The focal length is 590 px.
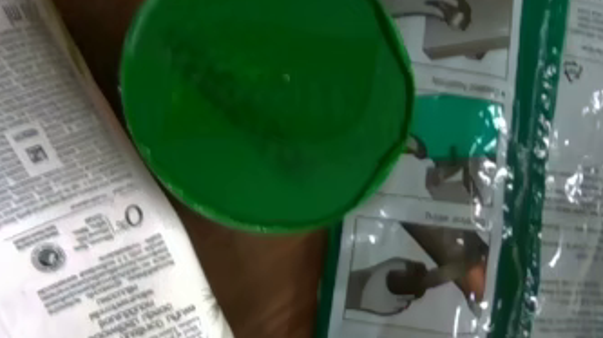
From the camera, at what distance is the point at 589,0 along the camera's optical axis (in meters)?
0.225

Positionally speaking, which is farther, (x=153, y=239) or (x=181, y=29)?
(x=153, y=239)

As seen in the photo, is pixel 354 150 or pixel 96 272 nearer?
pixel 354 150

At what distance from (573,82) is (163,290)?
169mm

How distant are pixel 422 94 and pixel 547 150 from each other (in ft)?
0.182

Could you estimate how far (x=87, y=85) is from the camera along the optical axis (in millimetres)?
183

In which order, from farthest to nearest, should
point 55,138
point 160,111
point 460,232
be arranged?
1. point 460,232
2. point 55,138
3. point 160,111

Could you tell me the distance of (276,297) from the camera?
221 millimetres

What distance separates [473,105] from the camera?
213 millimetres

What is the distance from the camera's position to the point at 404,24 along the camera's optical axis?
8.37 inches

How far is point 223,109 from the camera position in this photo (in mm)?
138

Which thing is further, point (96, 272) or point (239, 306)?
point (239, 306)

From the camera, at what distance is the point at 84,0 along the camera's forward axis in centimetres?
21.9

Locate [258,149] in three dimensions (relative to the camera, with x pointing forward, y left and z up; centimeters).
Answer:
(13.9, 0.9, 0.4)

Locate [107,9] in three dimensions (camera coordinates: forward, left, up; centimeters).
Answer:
(22.0, 6.4, 5.3)

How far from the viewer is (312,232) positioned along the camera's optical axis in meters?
0.224

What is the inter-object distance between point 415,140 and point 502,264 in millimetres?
58

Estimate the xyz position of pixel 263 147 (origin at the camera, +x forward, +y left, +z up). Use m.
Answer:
(0.139, 0.008, 0.005)

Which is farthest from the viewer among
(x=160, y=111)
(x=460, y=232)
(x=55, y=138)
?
(x=460, y=232)

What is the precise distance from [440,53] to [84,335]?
149 millimetres

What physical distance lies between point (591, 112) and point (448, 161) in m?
0.067

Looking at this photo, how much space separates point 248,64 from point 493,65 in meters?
0.113

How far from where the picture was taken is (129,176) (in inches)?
7.15
